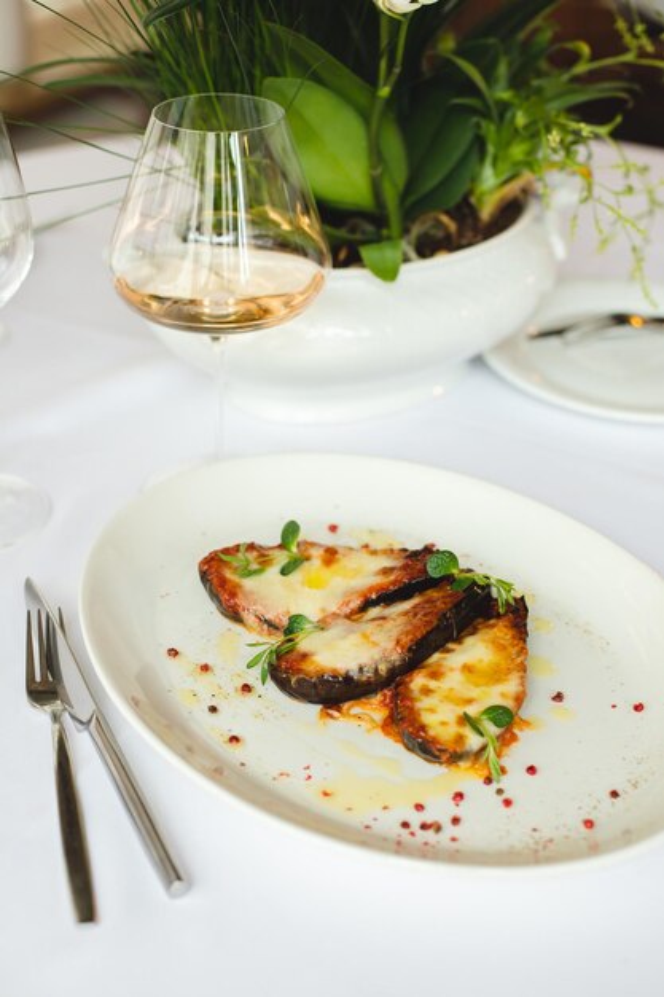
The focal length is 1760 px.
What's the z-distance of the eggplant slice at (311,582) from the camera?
0.908 meters
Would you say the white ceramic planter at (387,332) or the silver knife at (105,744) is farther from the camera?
the white ceramic planter
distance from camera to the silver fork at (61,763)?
0.821 meters
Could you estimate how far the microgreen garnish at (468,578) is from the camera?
0.887 meters
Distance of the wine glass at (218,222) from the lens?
0.952 meters
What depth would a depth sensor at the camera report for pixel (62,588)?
0.949 meters
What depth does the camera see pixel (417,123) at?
1.143 meters
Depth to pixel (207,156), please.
0.932 meters
